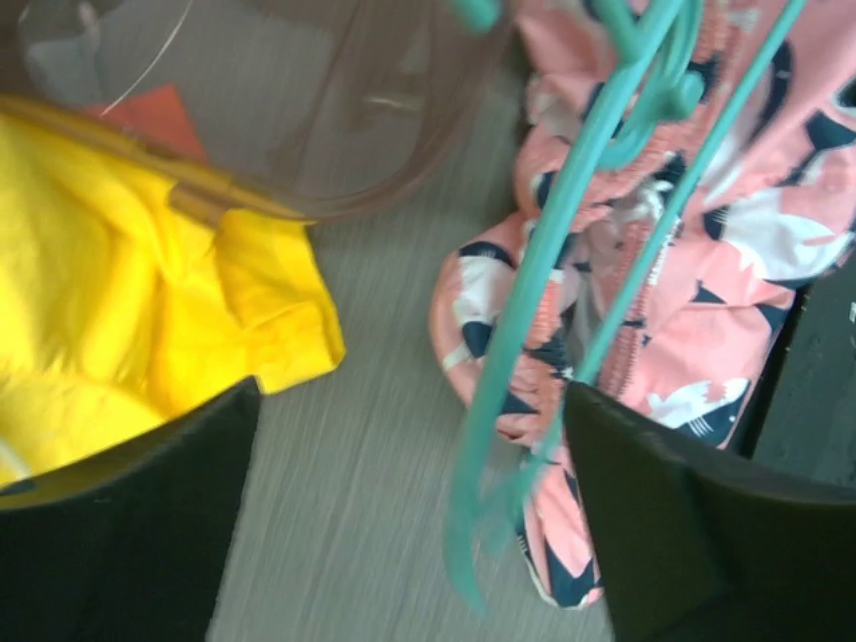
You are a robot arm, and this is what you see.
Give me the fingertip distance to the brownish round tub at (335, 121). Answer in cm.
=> Approximately 32.1 cm
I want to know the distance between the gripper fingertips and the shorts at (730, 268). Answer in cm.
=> Approximately 26.9 cm
